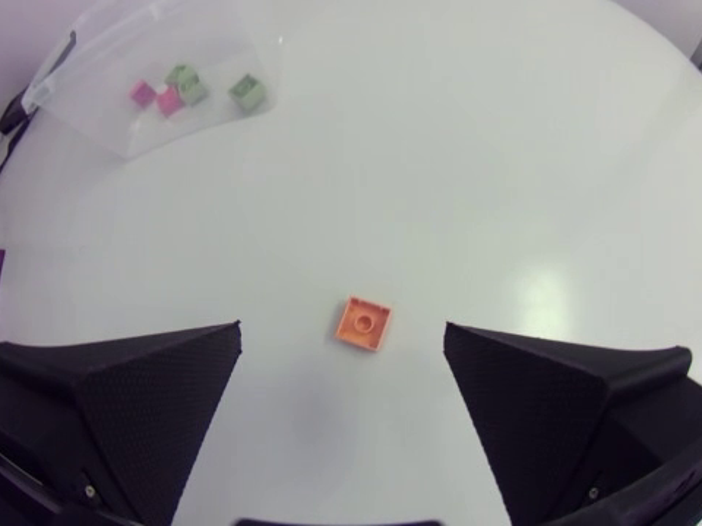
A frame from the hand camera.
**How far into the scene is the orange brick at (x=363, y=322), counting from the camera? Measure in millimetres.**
Roughly 242 millimetres from the viewpoint.

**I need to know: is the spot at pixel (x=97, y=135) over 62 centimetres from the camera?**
No

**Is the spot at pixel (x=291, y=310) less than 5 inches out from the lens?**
No

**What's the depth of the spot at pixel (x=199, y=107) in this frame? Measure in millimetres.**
Roughly 303 millimetres from the viewpoint.

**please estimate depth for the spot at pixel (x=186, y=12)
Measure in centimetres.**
Maybe 17.8 centimetres.

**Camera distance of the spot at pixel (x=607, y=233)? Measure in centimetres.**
Depth: 23.5 centimetres.

